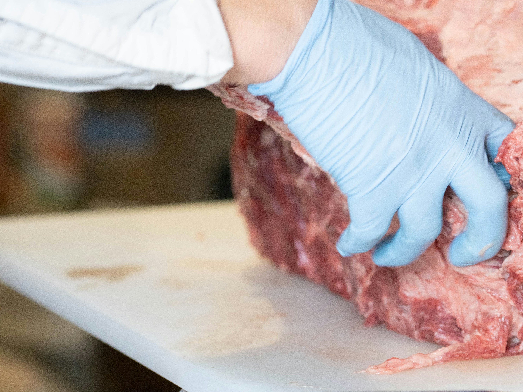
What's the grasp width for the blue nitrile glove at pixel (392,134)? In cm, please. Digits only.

8.7

